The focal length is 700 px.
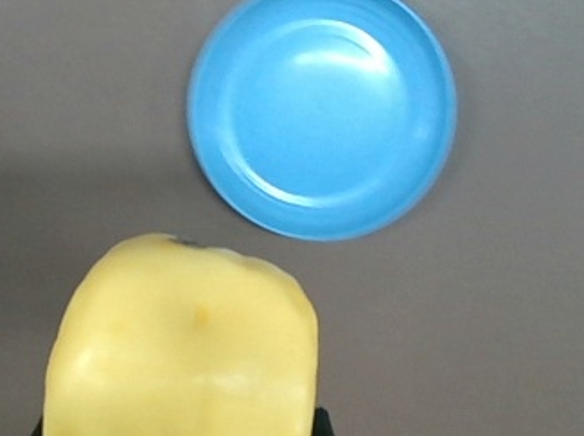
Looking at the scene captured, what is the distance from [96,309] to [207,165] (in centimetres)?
40.9

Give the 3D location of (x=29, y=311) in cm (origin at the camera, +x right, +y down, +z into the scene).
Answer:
(-22.4, 8.0, 58.0)

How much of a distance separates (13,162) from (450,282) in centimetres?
36.9

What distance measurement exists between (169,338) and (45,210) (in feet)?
1.550

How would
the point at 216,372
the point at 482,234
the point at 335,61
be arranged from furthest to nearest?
the point at 482,234 > the point at 335,61 > the point at 216,372

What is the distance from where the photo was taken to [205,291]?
5.27 inches

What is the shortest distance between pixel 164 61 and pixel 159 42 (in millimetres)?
16

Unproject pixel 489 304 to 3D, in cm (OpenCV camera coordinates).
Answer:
(15.8, 6.9, 58.0)

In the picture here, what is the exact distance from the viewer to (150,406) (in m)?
0.125

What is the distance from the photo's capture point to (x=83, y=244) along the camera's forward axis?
0.568 metres

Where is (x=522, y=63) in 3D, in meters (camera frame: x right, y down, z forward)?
(0.174, -0.118, 0.541)

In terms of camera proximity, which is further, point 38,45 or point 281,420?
point 38,45

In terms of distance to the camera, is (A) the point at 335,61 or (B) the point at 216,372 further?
(A) the point at 335,61

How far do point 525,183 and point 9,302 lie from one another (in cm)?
43.4

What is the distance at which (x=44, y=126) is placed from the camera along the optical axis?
54.8 cm

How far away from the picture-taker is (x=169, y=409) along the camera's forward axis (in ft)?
0.412

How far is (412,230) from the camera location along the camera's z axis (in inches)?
22.31

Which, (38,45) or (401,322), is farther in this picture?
(401,322)

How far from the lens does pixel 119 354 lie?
0.409 ft

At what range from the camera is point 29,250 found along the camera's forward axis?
0.569 meters

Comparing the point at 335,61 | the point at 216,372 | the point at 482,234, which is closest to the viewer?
the point at 216,372

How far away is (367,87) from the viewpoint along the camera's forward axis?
0.537 m

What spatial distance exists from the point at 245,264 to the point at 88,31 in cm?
44.6
